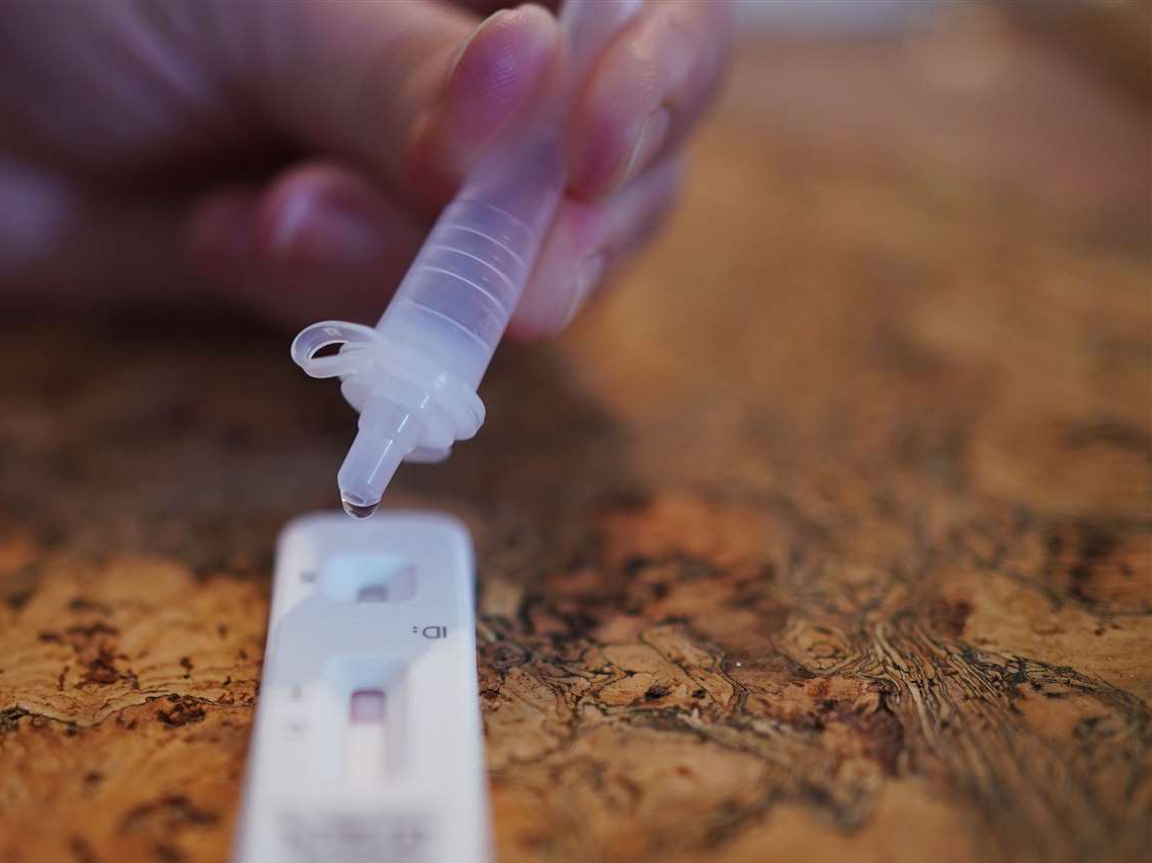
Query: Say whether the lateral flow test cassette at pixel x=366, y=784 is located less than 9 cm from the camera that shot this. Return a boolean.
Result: false
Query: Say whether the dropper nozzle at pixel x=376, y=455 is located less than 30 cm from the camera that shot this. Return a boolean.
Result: true
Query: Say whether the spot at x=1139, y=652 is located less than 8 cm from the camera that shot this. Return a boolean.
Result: false
